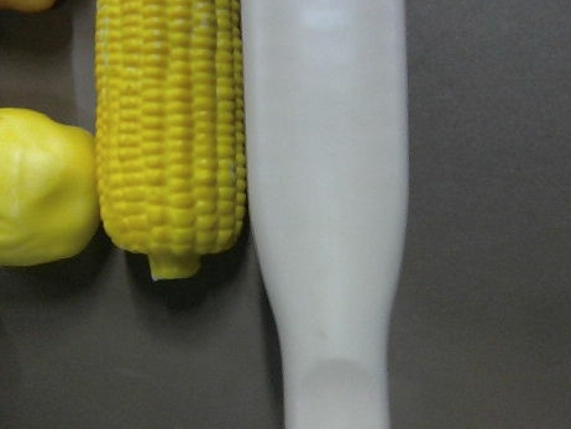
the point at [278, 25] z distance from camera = 11.7 cm.
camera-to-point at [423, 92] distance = 20.4 cm.
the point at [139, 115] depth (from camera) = 18.3 cm.
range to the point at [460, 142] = 20.2 cm.
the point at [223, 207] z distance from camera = 19.1 cm.
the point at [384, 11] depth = 11.8 cm.
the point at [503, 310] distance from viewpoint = 20.3 cm.
